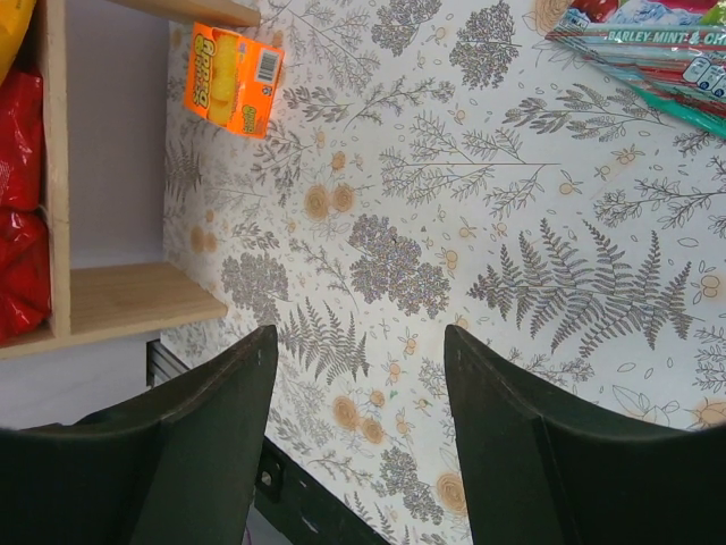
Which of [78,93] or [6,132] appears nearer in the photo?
[6,132]

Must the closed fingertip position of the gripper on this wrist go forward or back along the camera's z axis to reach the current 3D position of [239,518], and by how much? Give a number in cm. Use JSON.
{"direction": "back", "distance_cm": 4.4}

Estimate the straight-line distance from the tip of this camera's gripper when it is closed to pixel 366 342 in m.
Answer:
0.325

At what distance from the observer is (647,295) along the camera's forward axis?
0.963 feet

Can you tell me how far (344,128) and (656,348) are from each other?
335mm

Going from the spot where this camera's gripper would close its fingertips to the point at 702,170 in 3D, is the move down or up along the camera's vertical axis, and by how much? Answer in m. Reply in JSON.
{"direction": "up", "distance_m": 0.084}

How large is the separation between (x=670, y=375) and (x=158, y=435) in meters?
0.326

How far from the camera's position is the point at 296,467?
0.582 meters

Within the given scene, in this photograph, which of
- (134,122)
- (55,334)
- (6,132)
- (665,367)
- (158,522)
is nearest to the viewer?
(158,522)

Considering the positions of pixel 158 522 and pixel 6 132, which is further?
pixel 6 132

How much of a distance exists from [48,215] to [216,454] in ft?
1.598

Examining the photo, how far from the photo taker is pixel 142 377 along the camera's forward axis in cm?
86.4

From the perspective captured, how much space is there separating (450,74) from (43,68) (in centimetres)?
37.5

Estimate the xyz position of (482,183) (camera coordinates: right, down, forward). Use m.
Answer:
(0.097, -0.077, 0.363)

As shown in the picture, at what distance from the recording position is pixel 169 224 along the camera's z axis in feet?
2.451

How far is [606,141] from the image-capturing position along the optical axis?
30.0 cm

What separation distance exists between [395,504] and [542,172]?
0.362 meters

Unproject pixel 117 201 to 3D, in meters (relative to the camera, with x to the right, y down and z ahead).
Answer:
(-0.396, -0.122, 0.712)

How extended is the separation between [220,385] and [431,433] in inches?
14.57

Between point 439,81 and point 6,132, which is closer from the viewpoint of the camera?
point 439,81

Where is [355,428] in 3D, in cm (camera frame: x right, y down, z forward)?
(-0.9, 16.8, 49.7)

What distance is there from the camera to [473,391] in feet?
0.349

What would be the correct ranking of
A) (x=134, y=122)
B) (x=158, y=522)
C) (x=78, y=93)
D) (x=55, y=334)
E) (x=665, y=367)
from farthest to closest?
(x=134, y=122) > (x=78, y=93) > (x=55, y=334) > (x=665, y=367) > (x=158, y=522)

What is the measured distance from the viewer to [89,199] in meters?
0.683

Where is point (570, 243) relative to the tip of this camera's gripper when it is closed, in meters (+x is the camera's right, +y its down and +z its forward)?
(0.152, -0.044, 0.173)

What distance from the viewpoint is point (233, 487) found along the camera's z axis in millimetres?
98

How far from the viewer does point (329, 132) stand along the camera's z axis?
47.1 cm
